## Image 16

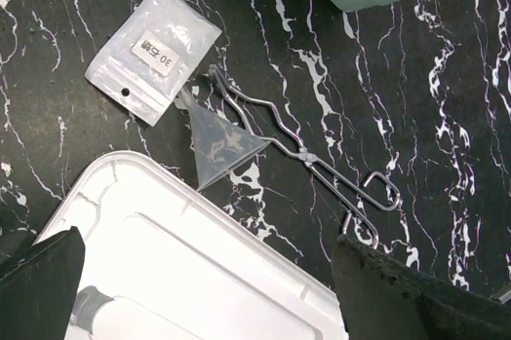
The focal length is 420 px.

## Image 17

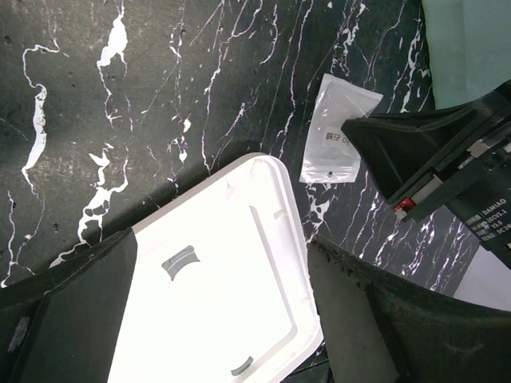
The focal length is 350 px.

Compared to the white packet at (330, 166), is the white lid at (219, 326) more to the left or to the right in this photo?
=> left
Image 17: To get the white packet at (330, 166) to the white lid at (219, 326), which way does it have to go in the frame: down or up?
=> down
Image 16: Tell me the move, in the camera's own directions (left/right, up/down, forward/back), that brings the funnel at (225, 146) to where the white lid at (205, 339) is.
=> left: 16 millimeters, down: 151 millimeters and back: 3 millimeters
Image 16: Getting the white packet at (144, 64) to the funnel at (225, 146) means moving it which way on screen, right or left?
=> right
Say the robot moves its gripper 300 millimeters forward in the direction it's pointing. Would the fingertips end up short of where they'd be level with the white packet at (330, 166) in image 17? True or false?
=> false
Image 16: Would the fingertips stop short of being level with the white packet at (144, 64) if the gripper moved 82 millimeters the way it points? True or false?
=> true
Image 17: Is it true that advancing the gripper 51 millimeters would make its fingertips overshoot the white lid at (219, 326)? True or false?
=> true
